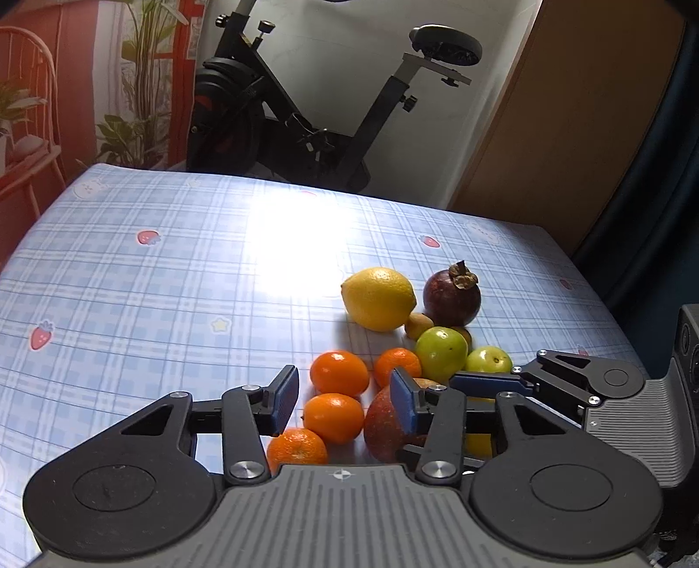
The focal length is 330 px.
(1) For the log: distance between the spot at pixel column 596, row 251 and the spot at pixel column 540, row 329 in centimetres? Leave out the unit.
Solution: 40.6
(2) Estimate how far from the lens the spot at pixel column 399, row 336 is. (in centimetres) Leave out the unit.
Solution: 29.7
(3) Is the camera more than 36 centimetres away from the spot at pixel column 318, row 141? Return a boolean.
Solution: True
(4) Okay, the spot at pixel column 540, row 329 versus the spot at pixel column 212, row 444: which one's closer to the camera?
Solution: spot at pixel column 212, row 444
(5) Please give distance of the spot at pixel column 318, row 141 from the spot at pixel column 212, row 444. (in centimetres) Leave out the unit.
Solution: 76.7
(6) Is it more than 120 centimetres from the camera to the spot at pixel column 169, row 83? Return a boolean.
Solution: False
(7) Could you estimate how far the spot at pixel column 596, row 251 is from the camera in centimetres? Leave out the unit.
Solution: 56.7
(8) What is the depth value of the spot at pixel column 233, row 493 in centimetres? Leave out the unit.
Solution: 5.2
